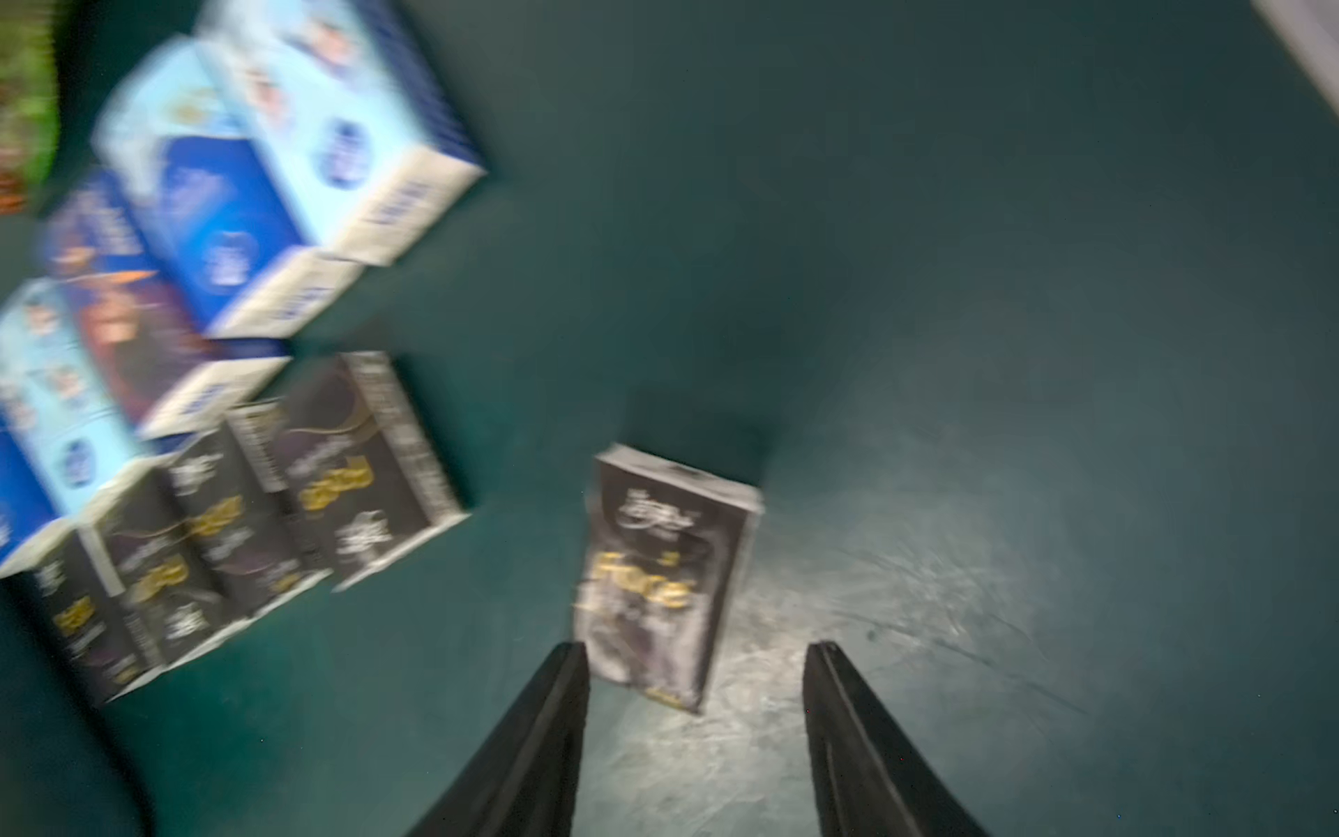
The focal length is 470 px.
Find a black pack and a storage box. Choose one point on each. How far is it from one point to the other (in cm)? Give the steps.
Black pack: pixel (671, 518), depth: about 12.8 cm
Storage box: pixel (369, 155), depth: about 13.7 cm
Offset in the image plane: about 13.2 cm
Depth offset = 13.7 - 12.8 = 0.9 cm
Distance = sqrt(offset in the image plane^2 + depth offset^2) = sqrt(13.2^2 + 0.9^2) = 13.2 cm
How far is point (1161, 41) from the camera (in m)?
0.118
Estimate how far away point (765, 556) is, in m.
0.150
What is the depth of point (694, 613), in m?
0.127
